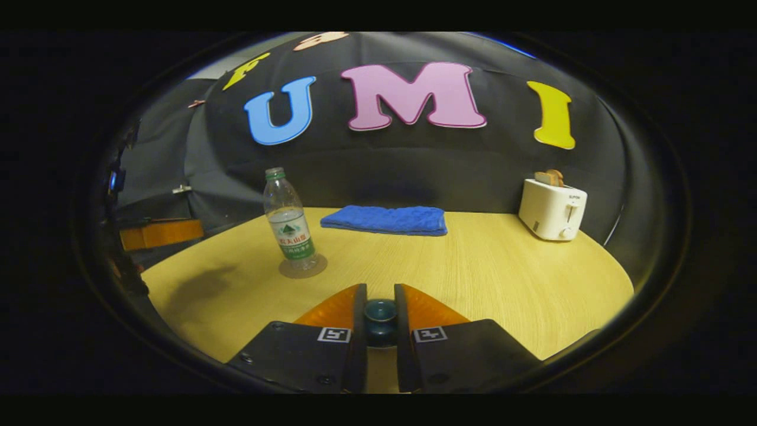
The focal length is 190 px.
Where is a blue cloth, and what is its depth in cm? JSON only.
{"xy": [411, 220], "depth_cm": 52.9}
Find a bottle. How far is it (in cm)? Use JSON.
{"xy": [282, 205], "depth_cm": 28.2}
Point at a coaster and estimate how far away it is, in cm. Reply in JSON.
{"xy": [290, 273], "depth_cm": 34.0}
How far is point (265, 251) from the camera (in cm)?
42.2
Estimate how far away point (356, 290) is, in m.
0.129
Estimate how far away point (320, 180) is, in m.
0.657
